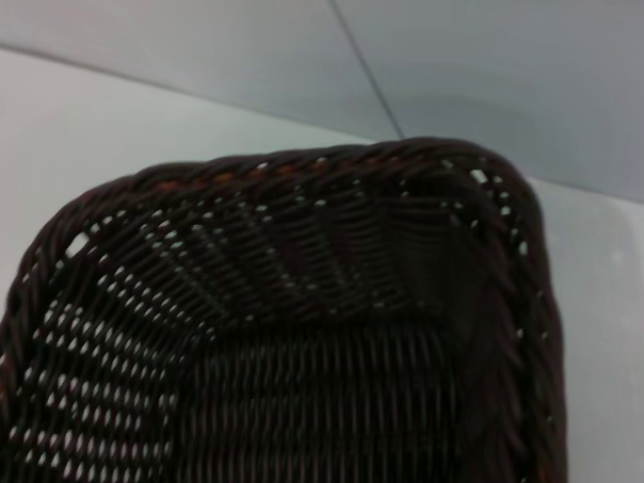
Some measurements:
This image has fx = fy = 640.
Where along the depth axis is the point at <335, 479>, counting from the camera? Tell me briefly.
Roughly 12.1 inches.
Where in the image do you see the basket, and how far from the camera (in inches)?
<308, 341>, 13.6 inches
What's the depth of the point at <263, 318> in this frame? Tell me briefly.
Roughly 14.2 inches from the viewpoint.
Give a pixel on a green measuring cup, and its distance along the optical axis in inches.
I don't see a green measuring cup.
